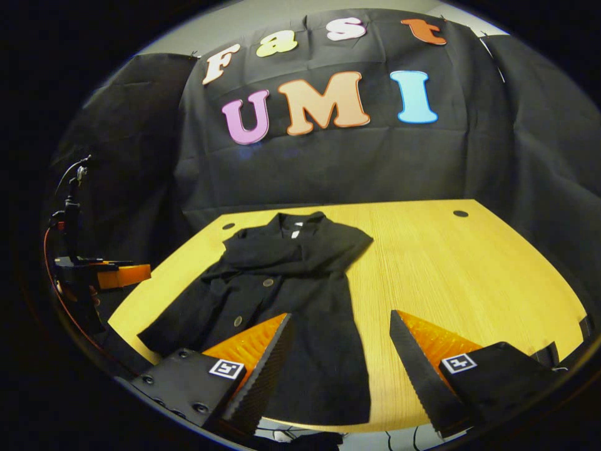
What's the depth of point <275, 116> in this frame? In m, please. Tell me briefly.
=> 0.827 m or so.
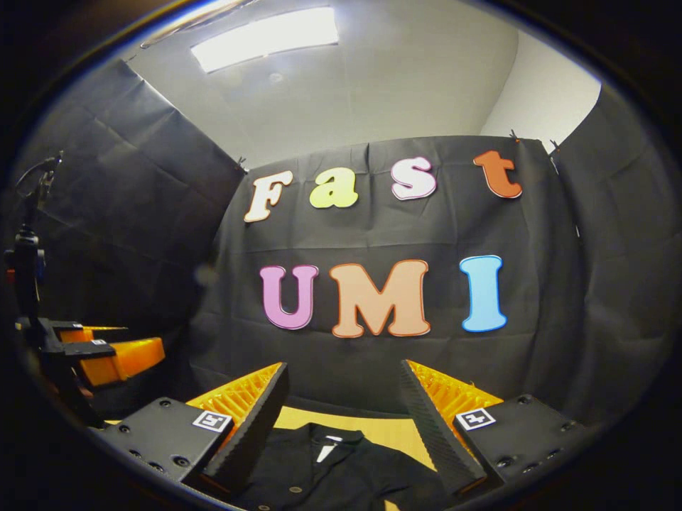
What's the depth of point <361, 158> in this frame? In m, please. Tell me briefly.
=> 1.050 m or so.
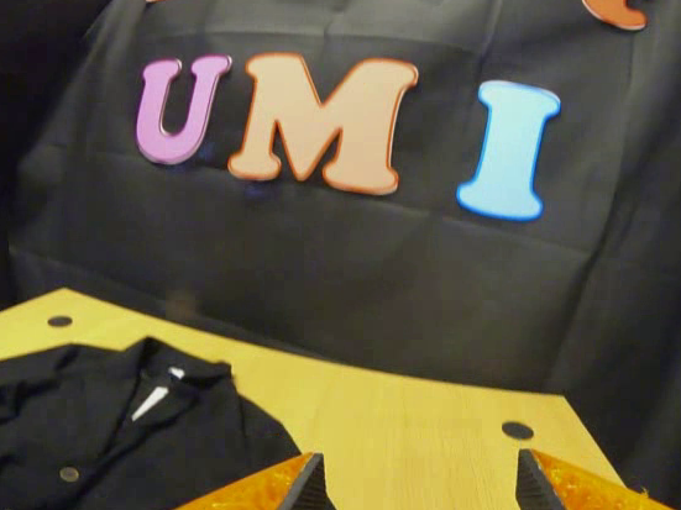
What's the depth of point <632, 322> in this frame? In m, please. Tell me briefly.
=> 0.657 m or so.
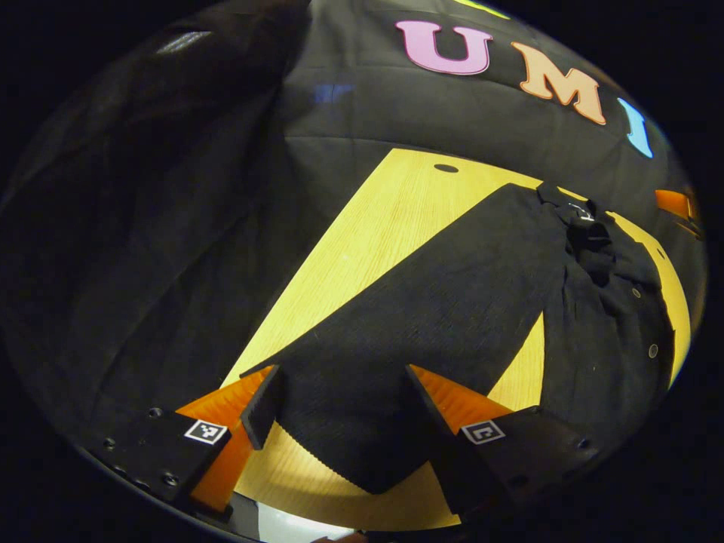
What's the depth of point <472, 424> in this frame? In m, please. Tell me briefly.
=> 0.072 m or so.
